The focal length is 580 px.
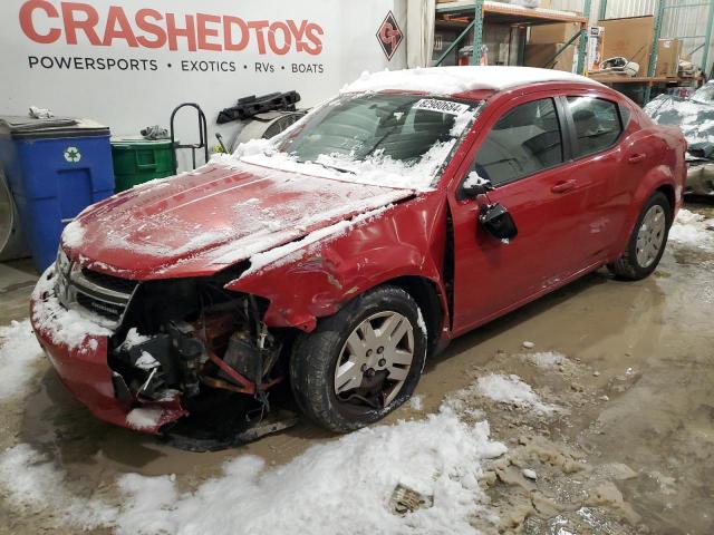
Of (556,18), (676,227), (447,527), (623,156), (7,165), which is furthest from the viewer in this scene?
(556,18)

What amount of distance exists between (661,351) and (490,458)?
166cm

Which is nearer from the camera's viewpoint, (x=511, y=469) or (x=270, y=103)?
(x=511, y=469)

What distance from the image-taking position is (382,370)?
2.75 m

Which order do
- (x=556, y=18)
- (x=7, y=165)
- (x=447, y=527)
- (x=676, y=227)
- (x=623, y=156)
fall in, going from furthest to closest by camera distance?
(x=556, y=18) > (x=676, y=227) > (x=7, y=165) > (x=623, y=156) > (x=447, y=527)

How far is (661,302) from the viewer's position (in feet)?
14.0

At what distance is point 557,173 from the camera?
132 inches

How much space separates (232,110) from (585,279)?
13.4 feet

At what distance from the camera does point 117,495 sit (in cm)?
233

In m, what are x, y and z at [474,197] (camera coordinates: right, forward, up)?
(0.59, 2.91, 0.35)

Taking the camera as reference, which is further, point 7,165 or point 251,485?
point 7,165

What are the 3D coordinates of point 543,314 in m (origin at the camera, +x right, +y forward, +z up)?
(1.29, 4.02, -0.33)

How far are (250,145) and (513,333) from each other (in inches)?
81.7

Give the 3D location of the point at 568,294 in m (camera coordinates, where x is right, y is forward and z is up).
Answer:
(1.59, 4.38, -0.21)

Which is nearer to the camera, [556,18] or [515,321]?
[515,321]

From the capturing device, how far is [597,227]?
148 inches

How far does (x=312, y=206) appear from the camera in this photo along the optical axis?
266cm

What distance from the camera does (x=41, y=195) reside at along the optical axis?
461 centimetres

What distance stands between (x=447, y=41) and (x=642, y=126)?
563 cm

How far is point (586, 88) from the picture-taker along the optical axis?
3.77m

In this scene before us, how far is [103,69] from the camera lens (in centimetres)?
555

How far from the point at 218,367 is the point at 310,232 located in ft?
2.23

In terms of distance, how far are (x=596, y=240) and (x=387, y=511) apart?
2423 millimetres
